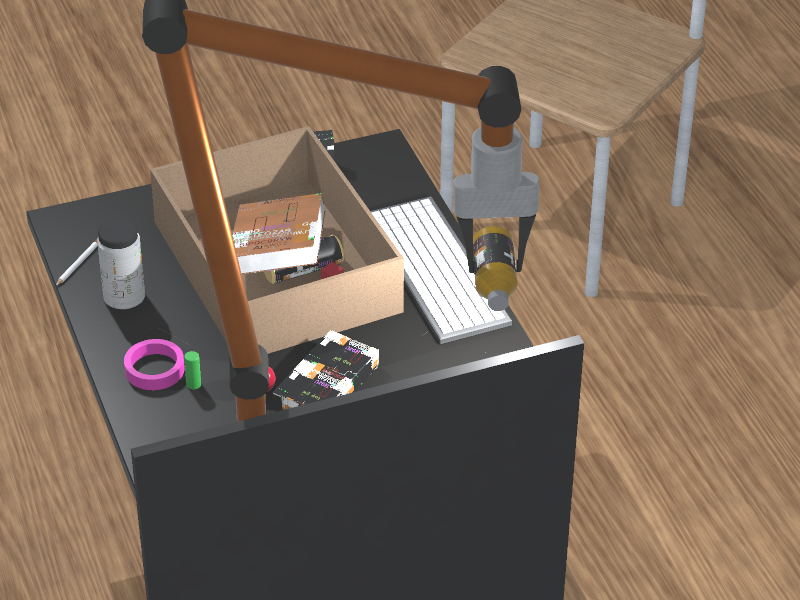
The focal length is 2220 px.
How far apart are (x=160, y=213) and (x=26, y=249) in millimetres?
1124

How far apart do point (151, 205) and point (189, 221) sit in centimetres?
8.6

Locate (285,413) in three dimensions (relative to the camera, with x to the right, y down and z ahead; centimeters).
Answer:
(-17.4, 17.2, 337.6)

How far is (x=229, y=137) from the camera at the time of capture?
5.24m

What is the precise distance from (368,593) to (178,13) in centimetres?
118.8

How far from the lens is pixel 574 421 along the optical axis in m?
3.61

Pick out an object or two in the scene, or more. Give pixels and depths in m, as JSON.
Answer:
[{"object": "pen", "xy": [77, 262], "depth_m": 3.842}, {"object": "keyboard", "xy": [438, 271], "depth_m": 3.817}]

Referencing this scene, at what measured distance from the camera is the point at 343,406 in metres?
3.39

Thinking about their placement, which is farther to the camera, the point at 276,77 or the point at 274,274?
the point at 276,77

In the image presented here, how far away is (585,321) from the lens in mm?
4756

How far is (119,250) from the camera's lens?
144.71 inches

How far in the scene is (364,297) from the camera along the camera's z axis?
12.141ft

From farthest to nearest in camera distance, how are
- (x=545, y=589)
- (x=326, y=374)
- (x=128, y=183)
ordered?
(x=128, y=183)
(x=545, y=589)
(x=326, y=374)

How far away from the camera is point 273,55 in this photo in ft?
9.73

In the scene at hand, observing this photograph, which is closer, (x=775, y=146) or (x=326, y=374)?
(x=326, y=374)

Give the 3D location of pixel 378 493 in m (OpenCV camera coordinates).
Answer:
(-0.034, 0.309, 3.550)

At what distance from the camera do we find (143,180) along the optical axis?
5113mm

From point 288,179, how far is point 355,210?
227mm
